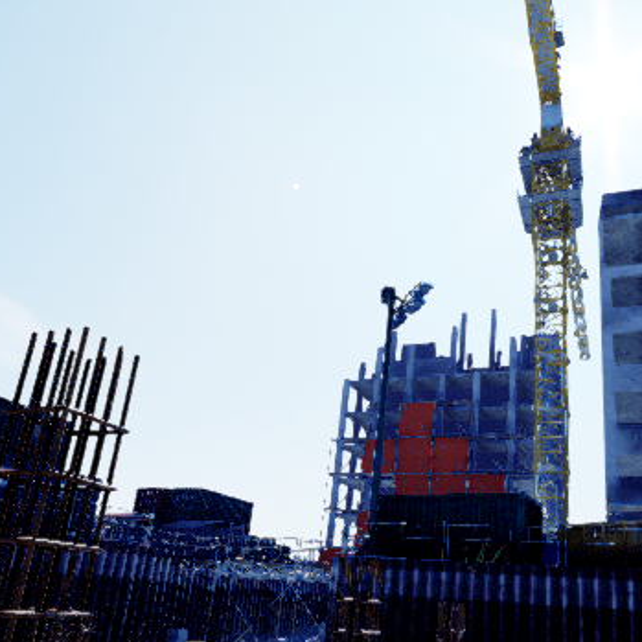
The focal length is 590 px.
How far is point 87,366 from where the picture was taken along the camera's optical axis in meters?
4.64

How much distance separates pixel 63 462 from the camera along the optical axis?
4.33 meters

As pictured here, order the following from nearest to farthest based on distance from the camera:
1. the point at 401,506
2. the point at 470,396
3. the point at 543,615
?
the point at 543,615
the point at 401,506
the point at 470,396

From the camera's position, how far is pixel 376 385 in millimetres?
68960

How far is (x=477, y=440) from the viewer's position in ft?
196

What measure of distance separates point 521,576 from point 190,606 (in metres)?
20.4

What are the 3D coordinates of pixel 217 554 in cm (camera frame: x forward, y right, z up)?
(3623, -633, -1470)

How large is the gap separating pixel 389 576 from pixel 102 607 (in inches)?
415

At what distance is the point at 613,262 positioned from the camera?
42.9m

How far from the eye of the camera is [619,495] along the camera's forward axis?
30510mm

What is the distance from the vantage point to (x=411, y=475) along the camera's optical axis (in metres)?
59.8

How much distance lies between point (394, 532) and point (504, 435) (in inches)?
1538

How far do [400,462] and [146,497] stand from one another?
2772cm

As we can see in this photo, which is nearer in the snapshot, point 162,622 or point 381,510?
point 381,510

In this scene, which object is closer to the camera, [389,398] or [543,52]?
[543,52]

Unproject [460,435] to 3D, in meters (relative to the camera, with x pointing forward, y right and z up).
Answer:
(59.29, 14.71, -12.10)

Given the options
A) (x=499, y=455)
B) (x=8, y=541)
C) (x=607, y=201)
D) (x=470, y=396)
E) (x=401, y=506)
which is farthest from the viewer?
(x=470, y=396)

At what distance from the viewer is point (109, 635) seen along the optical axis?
70.5 feet

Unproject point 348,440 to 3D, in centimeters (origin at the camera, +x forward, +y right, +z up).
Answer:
(6607, 327, -1388)

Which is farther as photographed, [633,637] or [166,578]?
[166,578]

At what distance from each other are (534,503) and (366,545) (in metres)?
6.52

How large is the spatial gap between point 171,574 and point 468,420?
43.6 metres

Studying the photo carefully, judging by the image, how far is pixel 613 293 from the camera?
3935 cm
